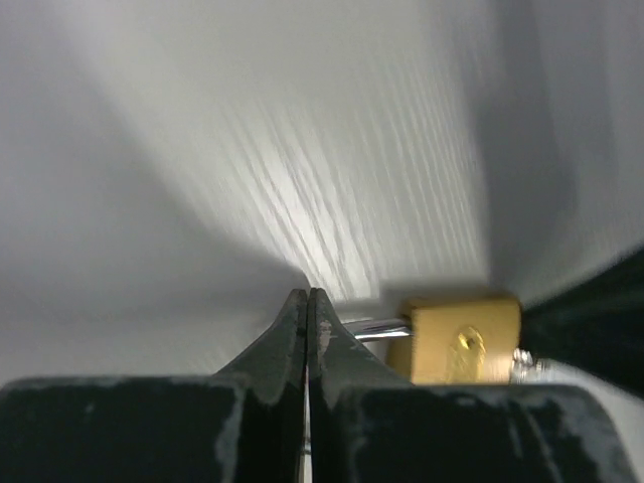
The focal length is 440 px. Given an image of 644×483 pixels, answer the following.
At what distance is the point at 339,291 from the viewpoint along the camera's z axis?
154 millimetres

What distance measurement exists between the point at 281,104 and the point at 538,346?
0.14 metres

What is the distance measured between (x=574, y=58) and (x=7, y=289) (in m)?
0.20

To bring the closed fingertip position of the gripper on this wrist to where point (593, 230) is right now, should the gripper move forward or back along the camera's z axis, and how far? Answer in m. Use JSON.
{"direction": "forward", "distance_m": 0.044}

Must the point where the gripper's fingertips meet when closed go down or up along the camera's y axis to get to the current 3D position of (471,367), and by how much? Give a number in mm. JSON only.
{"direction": "down", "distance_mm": 29}

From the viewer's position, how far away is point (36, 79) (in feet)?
0.35

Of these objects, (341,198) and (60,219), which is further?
(341,198)

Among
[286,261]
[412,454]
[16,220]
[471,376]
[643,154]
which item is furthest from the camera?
[643,154]

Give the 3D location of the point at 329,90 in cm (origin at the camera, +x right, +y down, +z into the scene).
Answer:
(0.2, -4.6, 13.3)

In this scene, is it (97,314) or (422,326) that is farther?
(422,326)

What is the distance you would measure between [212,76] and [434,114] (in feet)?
0.24

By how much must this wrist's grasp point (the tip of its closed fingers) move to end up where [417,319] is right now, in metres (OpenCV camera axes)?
(0.039, 0.009, 0.006)

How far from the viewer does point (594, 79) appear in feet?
0.56

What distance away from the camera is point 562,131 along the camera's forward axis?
17.1 cm

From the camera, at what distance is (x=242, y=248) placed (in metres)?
0.14

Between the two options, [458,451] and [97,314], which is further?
[97,314]

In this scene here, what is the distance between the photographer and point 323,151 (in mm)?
138

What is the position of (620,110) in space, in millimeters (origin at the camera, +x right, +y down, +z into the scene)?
(122, -54, 179)

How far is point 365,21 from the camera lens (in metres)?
0.13

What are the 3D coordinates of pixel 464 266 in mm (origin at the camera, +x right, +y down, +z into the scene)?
(56, 10, 171)

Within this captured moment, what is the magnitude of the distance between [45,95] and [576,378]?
24.6 centimetres

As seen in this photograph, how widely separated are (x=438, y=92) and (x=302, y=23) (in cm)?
5.1

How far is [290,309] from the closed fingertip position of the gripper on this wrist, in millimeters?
27

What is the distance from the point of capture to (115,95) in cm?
11.3

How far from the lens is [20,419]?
0.103ft

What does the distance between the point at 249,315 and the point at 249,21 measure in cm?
8.9

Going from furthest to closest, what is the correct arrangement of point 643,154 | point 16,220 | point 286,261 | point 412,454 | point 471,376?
point 643,154 > point 471,376 > point 286,261 > point 16,220 > point 412,454
